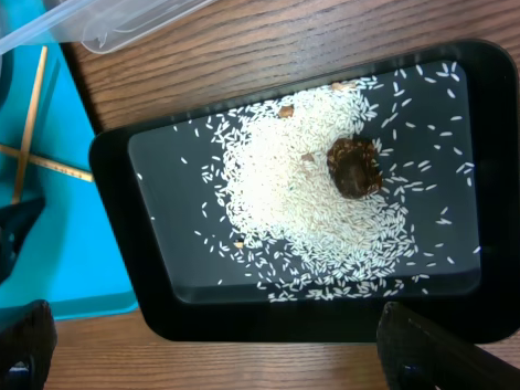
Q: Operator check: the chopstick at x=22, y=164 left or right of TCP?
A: left
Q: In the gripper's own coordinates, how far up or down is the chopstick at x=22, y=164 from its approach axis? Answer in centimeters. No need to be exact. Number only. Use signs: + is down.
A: 5
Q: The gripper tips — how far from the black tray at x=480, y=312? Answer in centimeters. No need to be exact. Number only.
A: 24
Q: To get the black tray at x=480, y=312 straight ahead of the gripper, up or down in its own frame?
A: down
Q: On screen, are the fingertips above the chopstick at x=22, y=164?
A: nope
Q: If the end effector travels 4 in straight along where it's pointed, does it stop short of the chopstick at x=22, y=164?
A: yep
